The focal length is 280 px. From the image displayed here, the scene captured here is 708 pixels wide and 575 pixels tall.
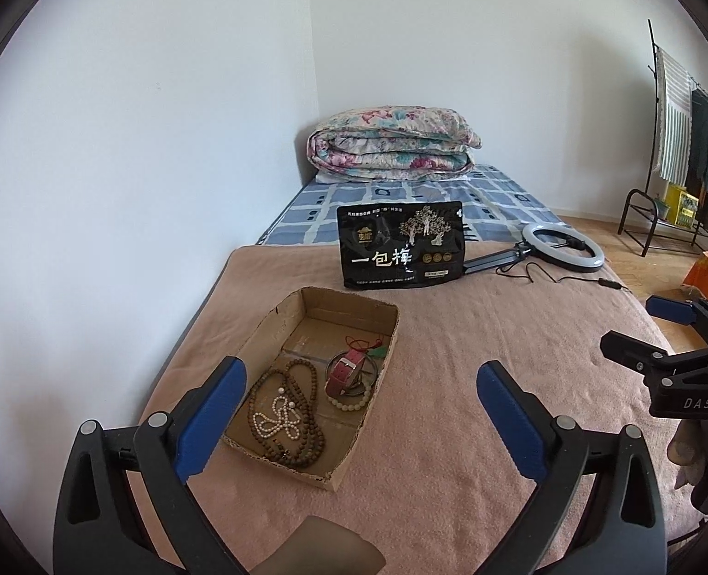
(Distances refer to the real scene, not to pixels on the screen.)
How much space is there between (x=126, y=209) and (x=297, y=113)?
99.0 cm

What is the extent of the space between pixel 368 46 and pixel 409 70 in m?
0.274

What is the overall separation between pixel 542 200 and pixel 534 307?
5.236ft

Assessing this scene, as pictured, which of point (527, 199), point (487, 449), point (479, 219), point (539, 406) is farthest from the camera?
point (527, 199)

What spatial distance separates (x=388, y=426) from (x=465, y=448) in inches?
3.80

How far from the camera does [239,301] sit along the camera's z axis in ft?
1.717

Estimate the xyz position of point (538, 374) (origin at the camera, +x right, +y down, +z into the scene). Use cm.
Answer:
(26.8, 12.9, 33.7)

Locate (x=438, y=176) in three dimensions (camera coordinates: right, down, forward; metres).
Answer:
(0.367, -0.483, 1.141)

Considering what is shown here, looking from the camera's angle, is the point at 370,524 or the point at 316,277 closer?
the point at 370,524

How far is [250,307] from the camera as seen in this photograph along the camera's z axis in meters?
0.511

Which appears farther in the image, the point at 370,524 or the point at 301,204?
the point at 301,204

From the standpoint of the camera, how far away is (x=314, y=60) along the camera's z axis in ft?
4.001

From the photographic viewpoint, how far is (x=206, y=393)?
0.082m

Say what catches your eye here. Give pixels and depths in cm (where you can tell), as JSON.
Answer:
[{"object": "folded floral quilt", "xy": [390, 144], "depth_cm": 107.8}, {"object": "pale bead bracelet", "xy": [351, 399]}, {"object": "open cardboard box", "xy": [284, 321], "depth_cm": 42.5}, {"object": "brown bead necklace", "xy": [307, 445]}, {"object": "red-strap watch", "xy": [346, 374], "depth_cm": 31.2}, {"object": "clothes rack", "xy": [652, 196]}]

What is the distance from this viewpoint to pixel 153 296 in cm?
39.6

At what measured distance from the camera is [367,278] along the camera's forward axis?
524 mm

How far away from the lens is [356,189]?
1.087 metres

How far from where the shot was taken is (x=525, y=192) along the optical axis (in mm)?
1044
